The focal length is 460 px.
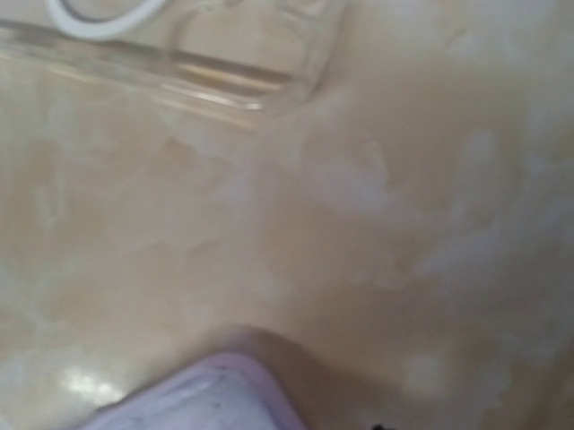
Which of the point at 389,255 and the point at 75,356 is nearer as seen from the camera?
the point at 389,255

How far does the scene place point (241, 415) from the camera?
11.6cm

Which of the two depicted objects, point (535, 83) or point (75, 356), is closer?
point (535, 83)

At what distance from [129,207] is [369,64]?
0.076m

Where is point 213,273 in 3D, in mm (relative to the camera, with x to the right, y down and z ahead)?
(-19, 16, 121)

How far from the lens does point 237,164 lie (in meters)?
0.120

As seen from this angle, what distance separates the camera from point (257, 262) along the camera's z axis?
118mm

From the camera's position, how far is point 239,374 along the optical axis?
118mm

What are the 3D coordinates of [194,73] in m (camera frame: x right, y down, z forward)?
(-0.025, -0.039, 0.122)

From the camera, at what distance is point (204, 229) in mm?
122

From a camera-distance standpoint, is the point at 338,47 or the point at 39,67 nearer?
the point at 338,47

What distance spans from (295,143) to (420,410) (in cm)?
7.6

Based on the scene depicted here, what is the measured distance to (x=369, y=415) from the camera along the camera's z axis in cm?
11.2

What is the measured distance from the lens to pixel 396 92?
11.0 cm

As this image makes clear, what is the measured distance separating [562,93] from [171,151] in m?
0.104

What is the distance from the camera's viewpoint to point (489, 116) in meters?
0.105

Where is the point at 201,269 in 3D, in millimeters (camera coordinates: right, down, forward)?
(-22, 15, 122)

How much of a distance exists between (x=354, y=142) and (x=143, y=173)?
59 mm

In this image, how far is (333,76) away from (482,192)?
0.047 metres

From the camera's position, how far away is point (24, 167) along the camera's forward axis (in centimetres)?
13.6
